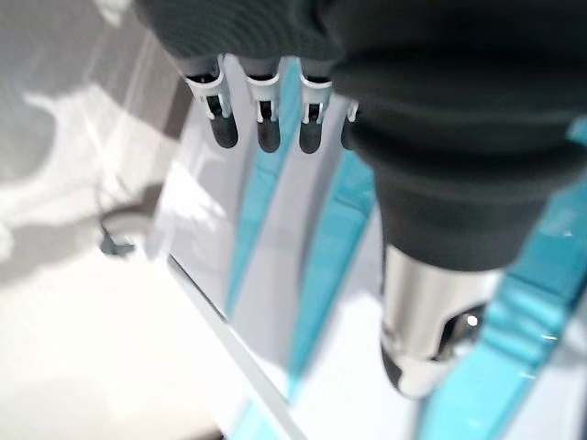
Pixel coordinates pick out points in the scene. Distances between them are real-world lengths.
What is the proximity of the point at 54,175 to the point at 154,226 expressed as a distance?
0.640 feet

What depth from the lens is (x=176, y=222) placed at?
1.258 feet

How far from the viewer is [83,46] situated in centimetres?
43.7

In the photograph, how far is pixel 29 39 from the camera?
1.312 ft

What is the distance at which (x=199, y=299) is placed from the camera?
0.324 m

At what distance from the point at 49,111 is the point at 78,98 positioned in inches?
1.78

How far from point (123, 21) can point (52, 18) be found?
95mm

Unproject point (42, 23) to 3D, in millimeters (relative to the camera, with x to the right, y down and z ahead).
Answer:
(-352, -315, 403)

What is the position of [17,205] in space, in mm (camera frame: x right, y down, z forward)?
(-427, -59, 448)

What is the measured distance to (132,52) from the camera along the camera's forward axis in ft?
1.557

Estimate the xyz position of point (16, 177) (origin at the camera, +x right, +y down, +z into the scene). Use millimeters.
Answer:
(-419, -101, 436)

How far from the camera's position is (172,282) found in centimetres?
37.4

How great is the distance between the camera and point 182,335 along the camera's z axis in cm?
42.6

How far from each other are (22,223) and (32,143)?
0.128m

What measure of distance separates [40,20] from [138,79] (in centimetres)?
13.5

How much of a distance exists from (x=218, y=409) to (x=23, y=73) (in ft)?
1.772

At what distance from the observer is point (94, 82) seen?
0.458 meters

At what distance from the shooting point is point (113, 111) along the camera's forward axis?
0.484 m
